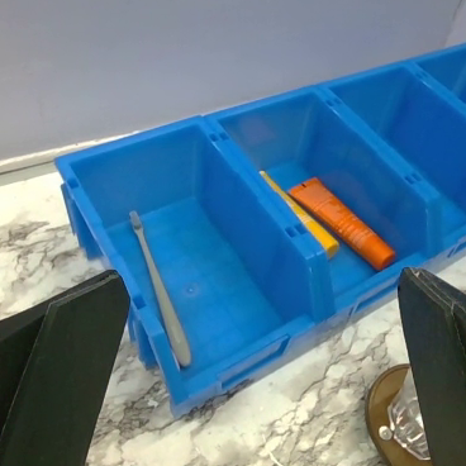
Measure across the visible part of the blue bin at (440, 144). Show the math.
True span ~ 24.9 cm
Edges: (287, 93), (386, 295)
Span in pixels = sqrt((386 - 287)**2 + (295 - 93)**2) = 225 px
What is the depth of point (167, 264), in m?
0.520
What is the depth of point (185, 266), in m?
0.522
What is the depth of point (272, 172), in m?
0.633
